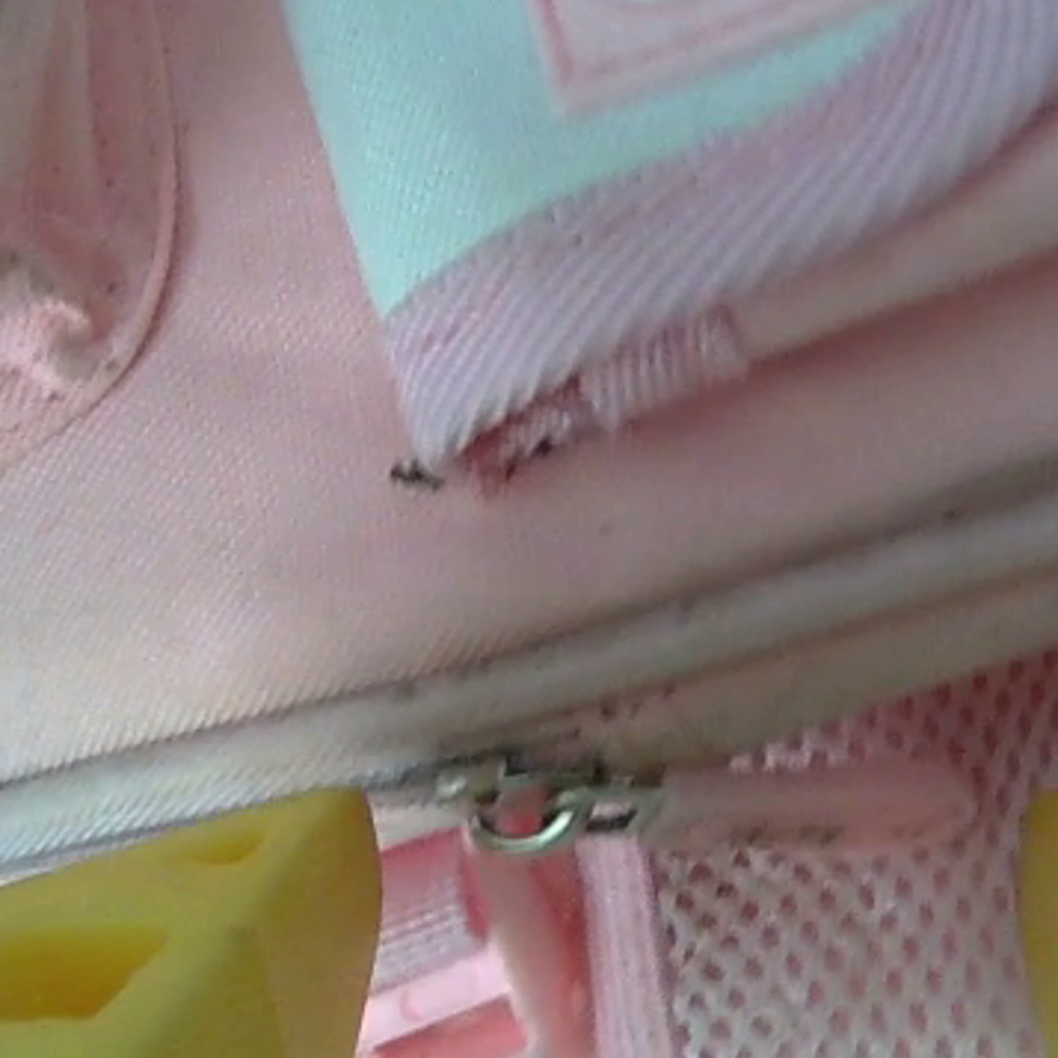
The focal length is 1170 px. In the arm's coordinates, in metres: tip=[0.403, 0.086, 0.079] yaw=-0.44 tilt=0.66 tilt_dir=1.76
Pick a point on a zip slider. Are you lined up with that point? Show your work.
Zip slider: at (531, 813)
Going straight down, the gripper lands at: (705, 850)
Error right in the picture ~ -0.014 m
Error up in the picture ~ 0.002 m
Picture right, in the arm's axes = (cos(yaw), sin(yaw)) = (cos(-0.44), sin(-0.44)) = (0.905, -0.426)
Picture up, in the arm's axes = (-sin(yaw), cos(yaw)) = (0.426, 0.905)
Move = error right * picture right + error up * picture up = -0.014 * (0.905, -0.426) + 0.002 * (0.426, 0.905) = (-0.012, 0.008) m
Target = tip + move = (0.403, 0.086) + (-0.012, 0.008) = (0.391, 0.094) m
Distance to move = sqrt((-0.012)**2 + 0.008**2) = 0.014 m
Lined up (within 0.02 m)? 0.014 < 0.02, so yes
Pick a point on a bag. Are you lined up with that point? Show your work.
Bag: at (111, 570)
Going straight down, the gripper lands at: (705, 850)
Error right in the picture ~ -0.054 m
Error up in the picture ~ 0.022 m
Picture right, in the arm's axes = (cos(yaw), sin(yaw)) = (cos(-0.44), sin(-0.44)) = (0.905, -0.426)
Picture up, in the arm's axes = (-sin(yaw), cos(yaw)) = (0.426, 0.905)
Move = error right * picture right + error up * picture up = -0.054 * (0.905, -0.426) + 0.022 * (0.426, 0.905) = (-0.039, 0.043) m
Target = tip + move = (0.403, 0.086) + (-0.039, 0.043) = (0.364, 0.129) m
Distance to move = sqrt((-0.039)**2 + 0.043**2) = 0.058 m
Lined up (within 0.02 m)? 0.058 >= 0.02, so no
